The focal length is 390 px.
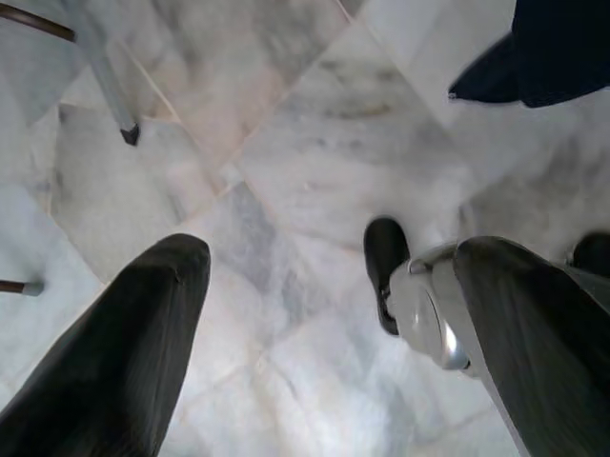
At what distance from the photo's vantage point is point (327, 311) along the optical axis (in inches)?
26.12

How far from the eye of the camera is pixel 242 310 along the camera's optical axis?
686mm

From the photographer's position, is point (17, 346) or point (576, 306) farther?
point (17, 346)

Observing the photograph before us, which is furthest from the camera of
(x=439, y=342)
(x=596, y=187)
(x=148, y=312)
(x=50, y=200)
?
(x=50, y=200)

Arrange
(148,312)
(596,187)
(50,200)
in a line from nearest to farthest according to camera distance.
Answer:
(148,312) < (596,187) < (50,200)

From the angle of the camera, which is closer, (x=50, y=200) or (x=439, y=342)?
(x=439, y=342)

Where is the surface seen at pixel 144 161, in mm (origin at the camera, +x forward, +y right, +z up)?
(695, -298, 119)

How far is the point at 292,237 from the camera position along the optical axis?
665 mm

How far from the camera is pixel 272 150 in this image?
661mm

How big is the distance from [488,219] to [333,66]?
0.356 metres

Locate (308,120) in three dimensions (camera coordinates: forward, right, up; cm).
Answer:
(64.9, -0.3, 17.9)

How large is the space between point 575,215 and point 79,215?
860 millimetres

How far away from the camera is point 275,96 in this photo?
0.653m

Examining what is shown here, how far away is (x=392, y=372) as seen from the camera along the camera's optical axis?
654mm

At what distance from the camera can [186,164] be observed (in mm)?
684

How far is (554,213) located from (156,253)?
67.8 centimetres

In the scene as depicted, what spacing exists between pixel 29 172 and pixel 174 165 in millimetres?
301

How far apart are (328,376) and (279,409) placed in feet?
0.362

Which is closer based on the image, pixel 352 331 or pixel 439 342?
pixel 439 342

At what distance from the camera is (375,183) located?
642 millimetres

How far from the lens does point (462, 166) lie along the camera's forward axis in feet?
2.046

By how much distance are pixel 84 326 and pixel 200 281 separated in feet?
0.101

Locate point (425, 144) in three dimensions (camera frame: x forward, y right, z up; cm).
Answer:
(62.8, 18.7, 13.5)
